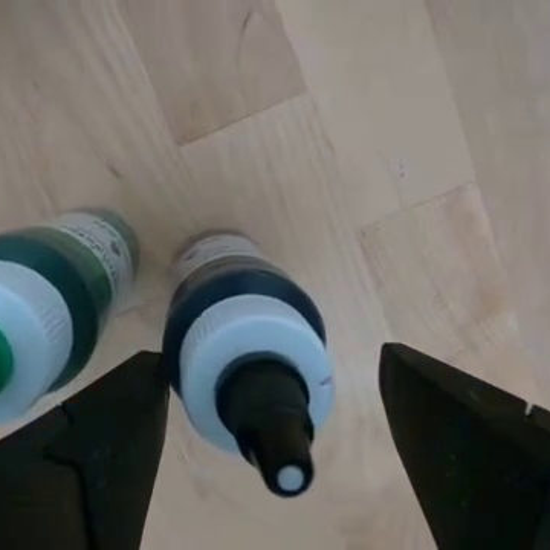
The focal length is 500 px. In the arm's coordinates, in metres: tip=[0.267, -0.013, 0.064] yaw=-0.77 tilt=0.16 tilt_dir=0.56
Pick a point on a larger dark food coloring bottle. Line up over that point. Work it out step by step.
Larger dark food coloring bottle: at (248, 361)
Spot straight below the gripper: (276, 360)
Offset right in the image: about -0.008 m
Offset up in the image: about 0.010 m
Image right, in the arm's axes = (cos(yaw), sin(yaw)) = (cos(-0.77), sin(-0.77)) = (0.718, -0.696)
Image up, in the arm's axes = (-sin(yaw), cos(yaw)) = (0.696, 0.718)
Move = offset right * image right + offset up * image up = -0.008 * (0.718, -0.696) + 0.010 * (0.696, 0.718) = (0.001, 0.013) m
Target = tip + move = (0.267, -0.013) + (0.001, 0.013) = (0.268, 0.000) m
Distance to move = sqrt(0.001^2 + 0.013^2) = 0.013 m
Lined up before moving (within 0.02 m)? 0.013 < 0.02, so yes
